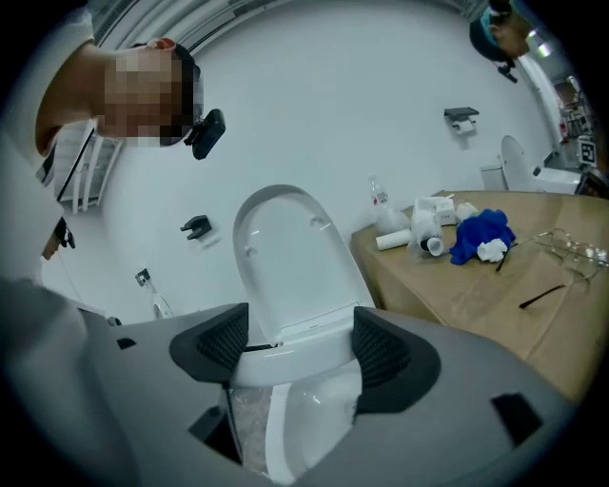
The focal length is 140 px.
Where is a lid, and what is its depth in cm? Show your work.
Position in the image: (301, 276)
Endpoints: (243, 283), (341, 237)
Size in the image = √((341 - 243)² + (283 - 237)²) = 108 px
True size ≈ 36.6 cm
Depth = focal length · true size / size in the image = 140 · 36.6 / 108 = 47.4 cm
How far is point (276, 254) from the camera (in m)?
0.490
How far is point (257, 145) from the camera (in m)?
0.656
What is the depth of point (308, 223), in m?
0.472
